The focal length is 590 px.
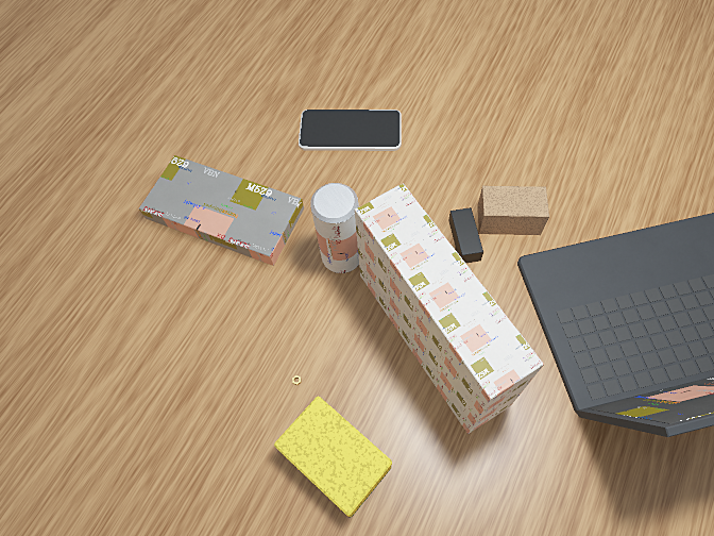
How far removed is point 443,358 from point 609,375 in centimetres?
22.0

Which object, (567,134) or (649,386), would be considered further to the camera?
(567,134)

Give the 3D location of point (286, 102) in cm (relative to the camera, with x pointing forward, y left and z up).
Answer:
(89.6, 10.6, 24.9)

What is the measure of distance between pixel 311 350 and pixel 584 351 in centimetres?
32.4

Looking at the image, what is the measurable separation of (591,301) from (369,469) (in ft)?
1.104

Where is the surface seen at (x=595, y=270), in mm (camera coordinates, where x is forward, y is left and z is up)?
(739, -299, -3)

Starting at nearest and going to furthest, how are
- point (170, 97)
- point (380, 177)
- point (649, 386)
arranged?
point (649, 386) → point (380, 177) → point (170, 97)

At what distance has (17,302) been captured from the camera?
30.25 inches

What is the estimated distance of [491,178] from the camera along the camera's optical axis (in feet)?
2.692

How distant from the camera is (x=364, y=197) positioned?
2.677 feet

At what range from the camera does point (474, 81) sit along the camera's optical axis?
899 millimetres

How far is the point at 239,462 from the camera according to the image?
668mm

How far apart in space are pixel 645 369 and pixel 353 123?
50.4 cm

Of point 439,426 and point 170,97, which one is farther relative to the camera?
point 170,97

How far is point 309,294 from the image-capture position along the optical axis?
0.755 m

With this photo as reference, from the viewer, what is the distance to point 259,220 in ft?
2.543

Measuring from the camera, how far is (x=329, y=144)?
0.848m
